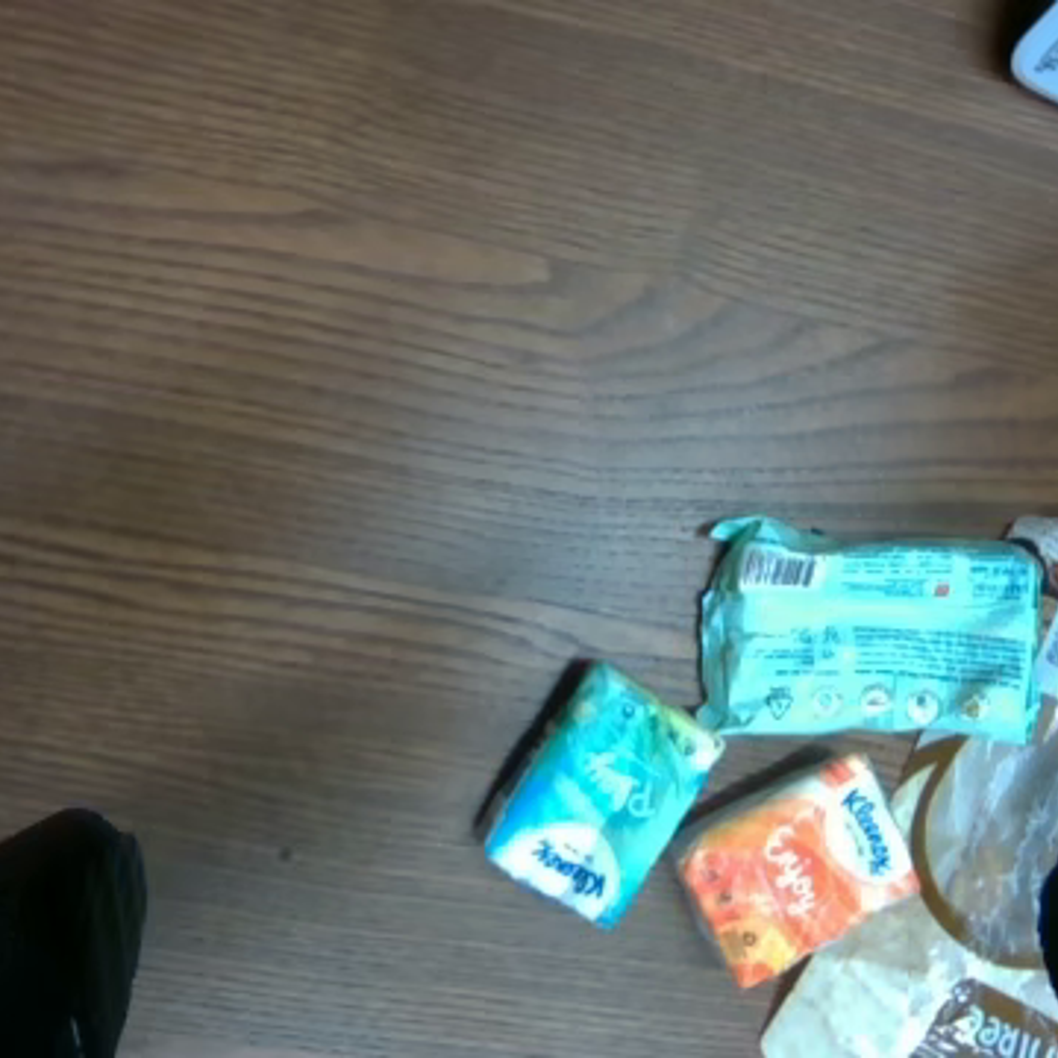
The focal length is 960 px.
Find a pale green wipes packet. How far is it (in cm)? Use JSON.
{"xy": [868, 636], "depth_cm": 33.1}
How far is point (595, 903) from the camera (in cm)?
31.1
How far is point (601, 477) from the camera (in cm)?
34.3
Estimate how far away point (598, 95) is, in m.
0.347
